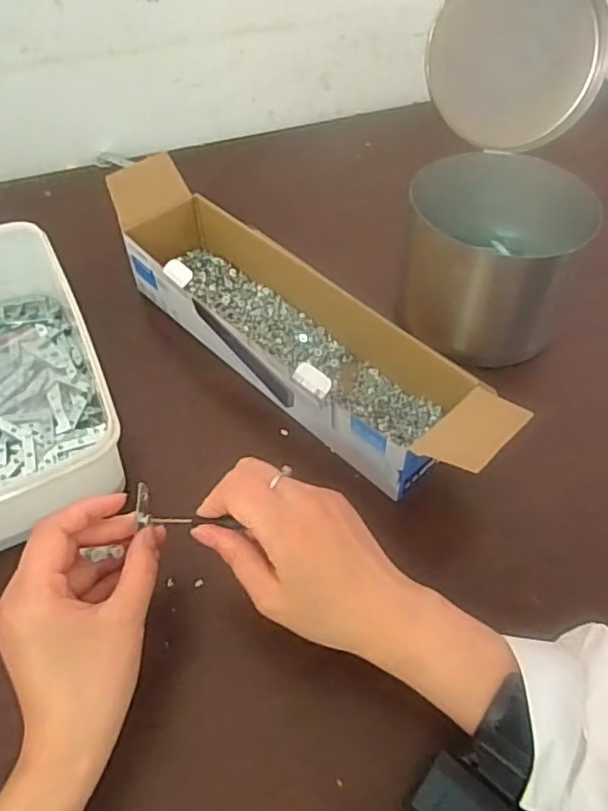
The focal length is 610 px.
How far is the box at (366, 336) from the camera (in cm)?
49.5
